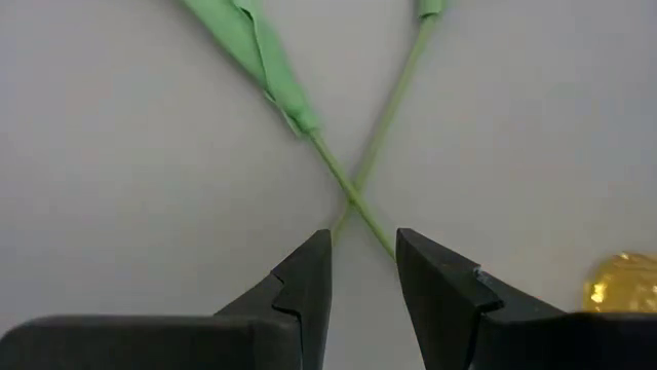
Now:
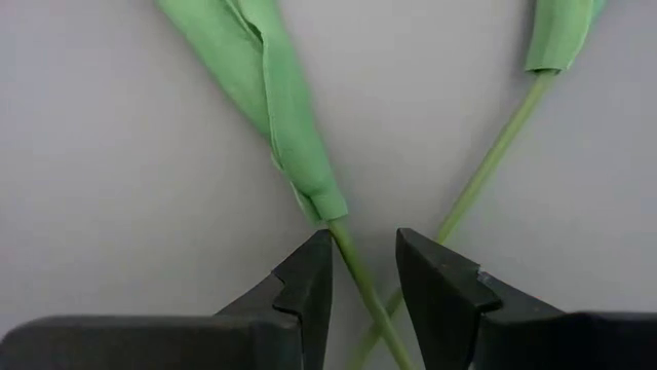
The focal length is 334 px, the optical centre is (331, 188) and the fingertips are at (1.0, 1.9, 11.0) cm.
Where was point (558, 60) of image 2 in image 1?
[434, 8]
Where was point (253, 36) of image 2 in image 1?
[245, 16]
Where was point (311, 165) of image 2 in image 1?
[293, 96]
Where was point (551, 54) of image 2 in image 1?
[430, 5]
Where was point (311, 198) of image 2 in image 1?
[295, 118]
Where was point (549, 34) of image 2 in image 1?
out of view
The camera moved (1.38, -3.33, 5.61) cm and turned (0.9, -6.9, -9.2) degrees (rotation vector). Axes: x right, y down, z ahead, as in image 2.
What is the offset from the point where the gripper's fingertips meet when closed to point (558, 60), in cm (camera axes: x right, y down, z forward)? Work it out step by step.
Match in image 1: (434, 8)
Lens distortion: small
With the camera's turn undone = (434, 8) rotated by (-0.9, 6.9, 9.2) degrees = (508, 28)
Parallax in x = 508 - 558 = -50 px
Pixels from centre = 508 - 331 = 177 px
Depth = (focal length * move right - pixels from centre * move ahead) / parallax = (334 * 1.38 - 177 * 5.61) / (-50) = (460.92 - 992.97) / (-50) = -532.05 / (-50) = 10.6 cm
Right of the camera = (x - centre x) * depth / focal length = (558 - 331) * 10.6 / 334 = 7.2 cm
Down from the camera = (y - centre y) * depth / focal length = (60 - 188) * 10.6 / 334 = -4.1 cm
Offset = (right, down, depth) - fingertips = (7.2, -4.1, 10.6) - (1.0, 1.9, 11.0) = (6.2, -6.0, -0.4) cm
Would closing now pinch that exact spot? no
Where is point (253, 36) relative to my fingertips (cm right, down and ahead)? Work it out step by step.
Match in image 1: (245, 16)
Lens distortion: small
With the camera's turn undone = (245, 16) rotated by (-0.9, 6.9, 9.2) degrees = (314, 18)
Parallax in x = 314 - 253 = 61 px
Pixels from centre = 314 - 331 = -17 px
Depth = (focal length * move right - pixels from centre * move ahead) / parallax = (334 * 1.38 - (-17) * 5.61) / 61 = (460.92 - (-95.37)) / 61 = 556.29 / 61 = 9.1 cm
Right of the camera = (x - centre x) * depth / focal length = (253 - 331) * 9.1 / 334 = -2.1 cm
Down from the camera = (y - centre y) * depth / focal length = (36 - 188) * 9.1 / 334 = -4.1 cm
Offset = (right, down, depth) - fingertips = (-2.1, -4.1, 9.1) - (1.0, 1.9, 11.0) = (-3.1, -6.0, -1.9) cm
Would closing now pinch that exact spot? no
